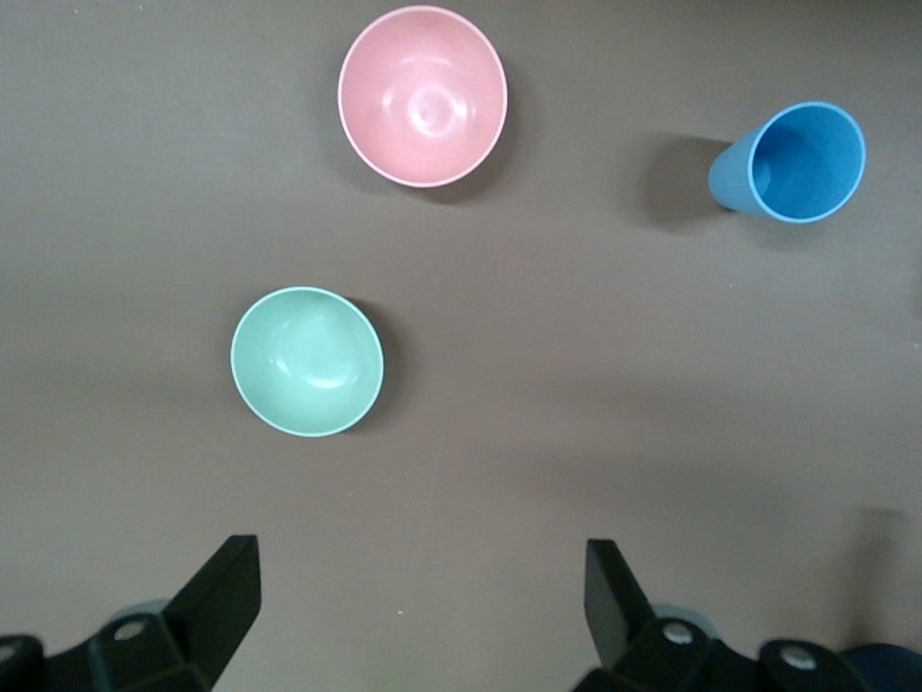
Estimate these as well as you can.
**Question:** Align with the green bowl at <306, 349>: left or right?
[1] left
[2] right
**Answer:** 1

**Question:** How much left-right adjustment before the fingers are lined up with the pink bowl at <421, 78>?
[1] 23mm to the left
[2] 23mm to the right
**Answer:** 1

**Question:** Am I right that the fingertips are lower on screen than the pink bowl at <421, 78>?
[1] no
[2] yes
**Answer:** 2

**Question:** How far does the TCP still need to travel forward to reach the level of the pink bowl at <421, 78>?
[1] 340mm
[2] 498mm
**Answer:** 1

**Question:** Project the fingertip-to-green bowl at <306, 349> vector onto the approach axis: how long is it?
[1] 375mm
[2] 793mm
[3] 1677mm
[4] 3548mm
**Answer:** 1

